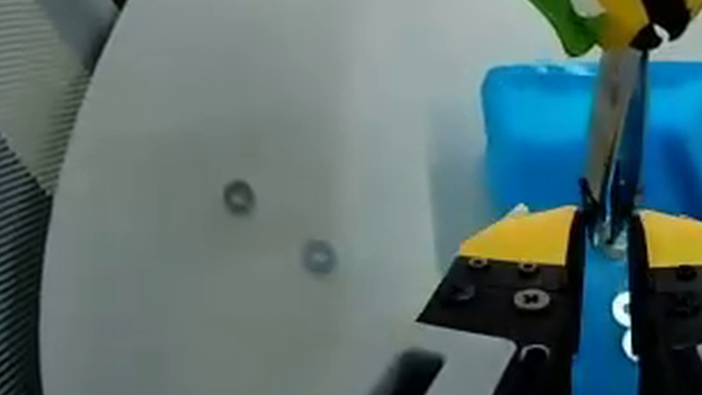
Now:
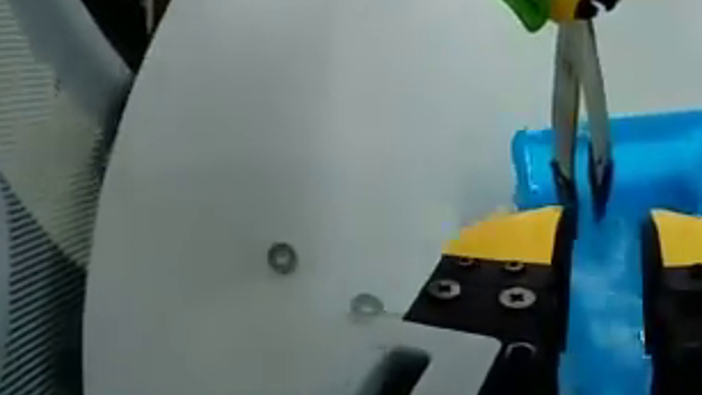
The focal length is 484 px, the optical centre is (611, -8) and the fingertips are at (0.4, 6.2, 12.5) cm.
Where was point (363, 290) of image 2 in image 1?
[319, 238]
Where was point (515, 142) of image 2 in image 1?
[488, 82]
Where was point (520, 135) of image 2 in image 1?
[495, 74]
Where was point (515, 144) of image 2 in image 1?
[480, 83]
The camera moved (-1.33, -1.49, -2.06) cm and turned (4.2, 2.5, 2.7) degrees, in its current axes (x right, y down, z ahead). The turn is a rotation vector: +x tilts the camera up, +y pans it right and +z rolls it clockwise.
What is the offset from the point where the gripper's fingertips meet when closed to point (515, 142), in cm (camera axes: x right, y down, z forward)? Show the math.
Match in image 1: (488, 82)
Lens distortion: small
Without the rotation = (488, 82) rotated by (-4.2, -2.5, -2.7) degrees = (468, 127)
Parallax in x = 468 − 515 = -47 px
Pixels from centre = 468 − 611 = -143 px
Depth = (focal length × move right − pixels from centre × move ahead) / parallax = (484 × (-1.33) − (-143) × (-2.06)) / (-47) = (-643.72 − 294.58) / (-47) = -938.3 / (-47) = 20.0 cm
Right of the camera ≈ -4.2 cm
Down from the camera ≈ 6.5 cm
From the fingertips = (right, down, depth) − fingertips = (-4.2, 6.5, 20.0) − (0.4, 6.2, 12.5) = (-4.6, 0.3, 7.5) cm
If I closed now, would that point be between the fingertips? no
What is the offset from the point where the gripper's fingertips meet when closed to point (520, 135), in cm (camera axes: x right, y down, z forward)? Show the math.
Match in image 1: (495, 74)
Lens distortion: small
Without the rotation = (495, 74) rotated by (-4.2, -2.5, -2.7) degrees = (475, 118)
Parallax in x = 475 − 520 = -45 px
Pixels from centre = 475 − 611 = -136 px
Depth = (focal length × move right − pixels from centre × move ahead) / parallax = (484 × (-1.33) − (-136) × (-2.06)) / (-45) = (-643.72 − 280.16) / (-45) = -923.88 / (-45) = 20.5 cm
Right of the camera ≈ -4.1 cm
Down from the camera ≈ 6.3 cm
From the fingertips = (right, down, depth) − fingertips = (-4.1, 6.3, 20.5) − (0.4, 6.2, 12.5) = (-4.5, 0.1, 8.0) cm
If I closed now, would that point be between the fingertips? no
